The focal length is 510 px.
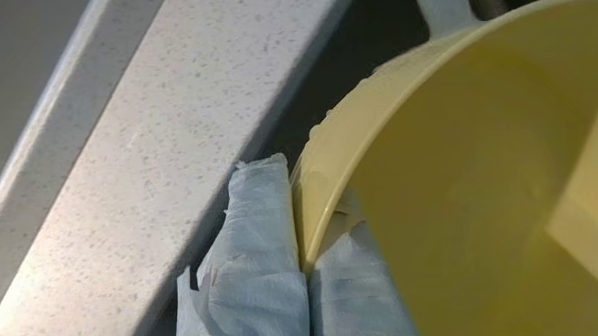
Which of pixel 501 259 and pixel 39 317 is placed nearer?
pixel 501 259

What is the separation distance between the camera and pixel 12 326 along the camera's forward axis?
38.2 cm

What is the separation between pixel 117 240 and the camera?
347mm

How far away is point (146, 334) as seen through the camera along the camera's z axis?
0.323 metres

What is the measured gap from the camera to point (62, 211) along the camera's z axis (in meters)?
0.390

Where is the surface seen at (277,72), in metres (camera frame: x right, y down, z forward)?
(-0.014, -0.058, 0.317)

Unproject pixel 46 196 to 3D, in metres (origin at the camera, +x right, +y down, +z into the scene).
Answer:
(-0.208, 0.024, 0.396)

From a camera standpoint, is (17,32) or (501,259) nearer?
(501,259)

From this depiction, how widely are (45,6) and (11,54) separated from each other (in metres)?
0.047

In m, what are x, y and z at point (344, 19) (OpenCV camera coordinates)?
(0.027, -0.090, 0.320)

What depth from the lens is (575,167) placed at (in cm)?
18.2

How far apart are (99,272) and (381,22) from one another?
10.15 inches

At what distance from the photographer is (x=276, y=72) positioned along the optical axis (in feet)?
1.041

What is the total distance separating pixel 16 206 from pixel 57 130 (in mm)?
71

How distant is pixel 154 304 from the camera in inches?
12.58

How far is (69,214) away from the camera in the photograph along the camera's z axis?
38.4cm

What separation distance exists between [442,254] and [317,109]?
0.173m

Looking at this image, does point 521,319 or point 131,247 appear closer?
point 521,319

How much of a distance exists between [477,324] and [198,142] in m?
0.210

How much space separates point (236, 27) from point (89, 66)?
0.128 metres

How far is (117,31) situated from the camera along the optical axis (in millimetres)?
389
